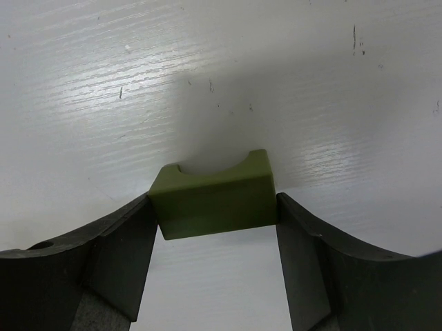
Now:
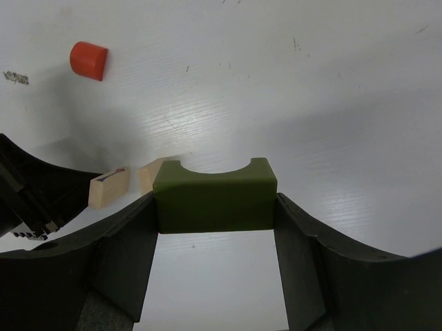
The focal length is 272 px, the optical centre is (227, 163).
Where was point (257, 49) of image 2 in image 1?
[271, 50]
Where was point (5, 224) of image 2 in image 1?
moved
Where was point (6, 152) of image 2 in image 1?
moved
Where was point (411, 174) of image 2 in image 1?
out of view
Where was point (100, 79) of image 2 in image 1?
out of view
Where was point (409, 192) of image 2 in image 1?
out of view
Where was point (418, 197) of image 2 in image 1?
out of view
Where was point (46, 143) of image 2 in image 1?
out of view
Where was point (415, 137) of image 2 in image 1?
out of view
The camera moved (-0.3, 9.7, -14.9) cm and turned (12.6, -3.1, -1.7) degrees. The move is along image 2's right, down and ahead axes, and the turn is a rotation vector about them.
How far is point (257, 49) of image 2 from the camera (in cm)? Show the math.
Same point in image 1: (271, 50)
Lens distortion: small
Corrected for the turn = (271, 50) rotated by (-12.6, 3.1, 1.7) degrees = (285, 116)
Parallax in y = 116 - 49 = 67 px
Pixels from centre = 116 - 163 = -47 px
Depth = (focal length * move down - pixels from centre * move ahead) / parallax = (272 * 9.7 - (-47) * (-14.9)) / 67 = (2638.4 - 700.3) / 67 = 1938.1 / 67 = 28.9 cm
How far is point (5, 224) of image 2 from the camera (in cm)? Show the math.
Same point in image 1: it moved, so can't triangulate
Depth by eye: about 22.6 cm
